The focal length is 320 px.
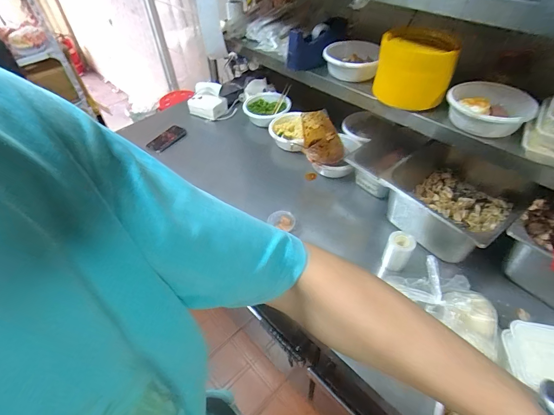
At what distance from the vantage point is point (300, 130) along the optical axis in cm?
106.0

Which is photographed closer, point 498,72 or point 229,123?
point 498,72

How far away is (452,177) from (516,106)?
0.807 feet

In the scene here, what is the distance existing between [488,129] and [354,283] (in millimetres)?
590

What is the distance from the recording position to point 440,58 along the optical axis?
0.667 m

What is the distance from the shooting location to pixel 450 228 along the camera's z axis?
66.9 cm

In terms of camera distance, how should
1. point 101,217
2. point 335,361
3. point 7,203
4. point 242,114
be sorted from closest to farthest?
point 7,203
point 101,217
point 335,361
point 242,114

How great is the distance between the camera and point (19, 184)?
0.516 ft

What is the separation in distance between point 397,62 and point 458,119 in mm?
198

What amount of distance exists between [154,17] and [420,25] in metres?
2.212

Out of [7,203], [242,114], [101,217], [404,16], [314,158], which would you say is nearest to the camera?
[7,203]

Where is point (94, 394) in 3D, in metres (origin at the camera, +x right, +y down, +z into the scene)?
(-0.100, 0.103, 0.176)

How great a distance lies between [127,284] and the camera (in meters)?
0.194

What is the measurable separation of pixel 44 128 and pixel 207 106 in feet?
3.721

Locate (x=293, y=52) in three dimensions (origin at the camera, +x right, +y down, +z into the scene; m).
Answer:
(0.053, -0.493, 1.012)

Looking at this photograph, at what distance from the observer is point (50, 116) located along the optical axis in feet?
0.591

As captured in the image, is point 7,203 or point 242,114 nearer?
point 7,203

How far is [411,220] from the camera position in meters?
0.762

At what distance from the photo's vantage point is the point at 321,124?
935 mm

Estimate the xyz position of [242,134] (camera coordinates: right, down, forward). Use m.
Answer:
(-0.136, -0.287, 1.262)

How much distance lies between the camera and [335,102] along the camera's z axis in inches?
43.16

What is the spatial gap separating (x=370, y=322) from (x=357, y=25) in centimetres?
100.0

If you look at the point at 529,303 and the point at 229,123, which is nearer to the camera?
the point at 529,303
